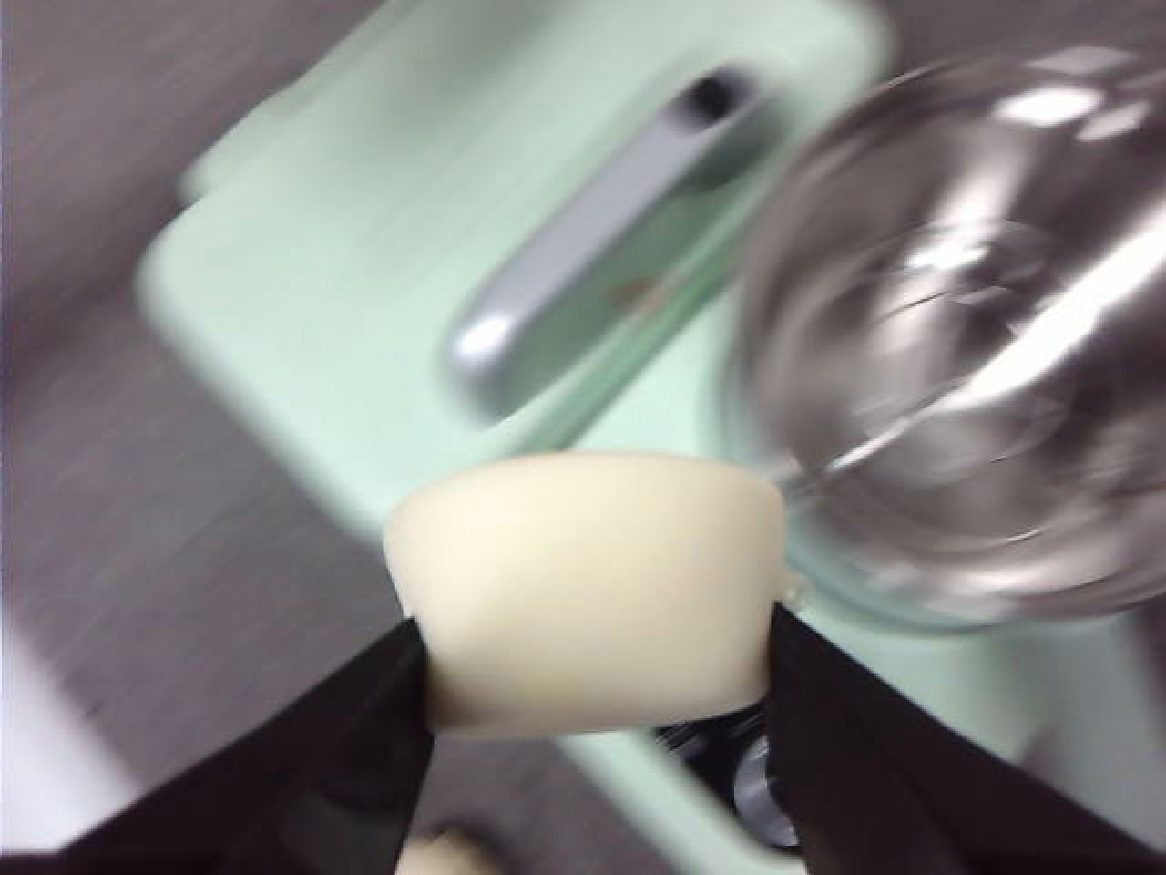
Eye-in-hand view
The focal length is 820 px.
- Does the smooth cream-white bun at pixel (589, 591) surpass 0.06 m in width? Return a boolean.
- false
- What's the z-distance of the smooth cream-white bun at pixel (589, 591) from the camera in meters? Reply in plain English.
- The depth at the smooth cream-white bun at pixel (589, 591) is 0.111 m.
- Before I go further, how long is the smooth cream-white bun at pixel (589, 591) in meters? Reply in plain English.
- At its longest, the smooth cream-white bun at pixel (589, 591) measures roughly 0.055 m.
